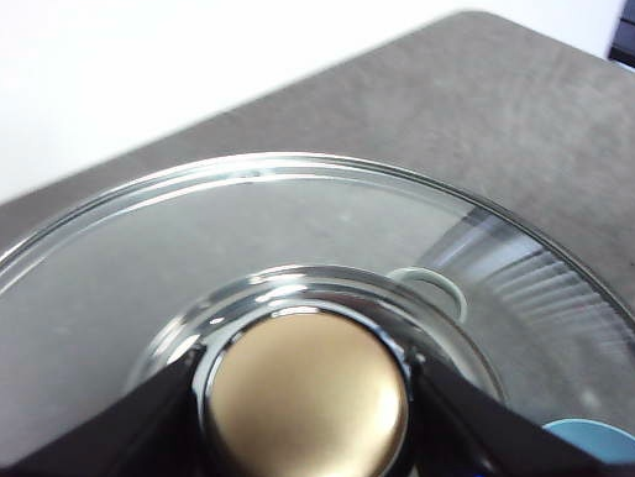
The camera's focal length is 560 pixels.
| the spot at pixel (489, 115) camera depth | 0.805 meters |
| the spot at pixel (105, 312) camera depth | 0.211 meters |
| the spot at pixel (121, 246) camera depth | 0.197 meters |
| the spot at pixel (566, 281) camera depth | 0.196 meters |
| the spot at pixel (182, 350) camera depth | 0.210 meters |
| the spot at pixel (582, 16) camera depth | 1.344 meters |
